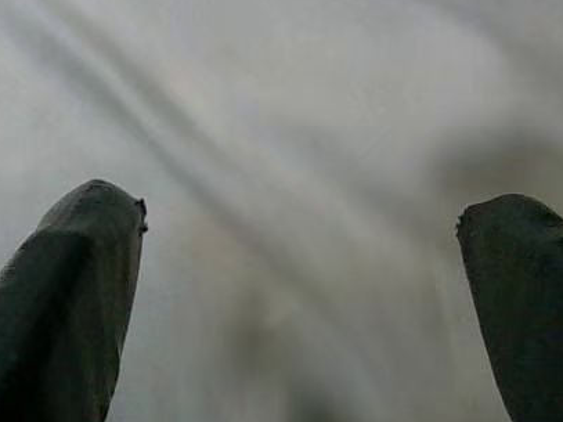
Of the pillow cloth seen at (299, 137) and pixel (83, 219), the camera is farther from the pillow cloth seen at (299, 137).
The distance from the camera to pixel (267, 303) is 13cm.
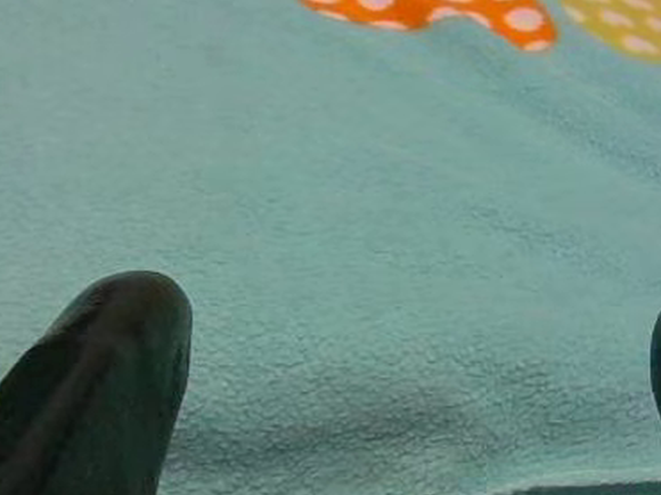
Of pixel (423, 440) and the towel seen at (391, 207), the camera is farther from the towel seen at (391, 207).
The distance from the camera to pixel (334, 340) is 19cm.
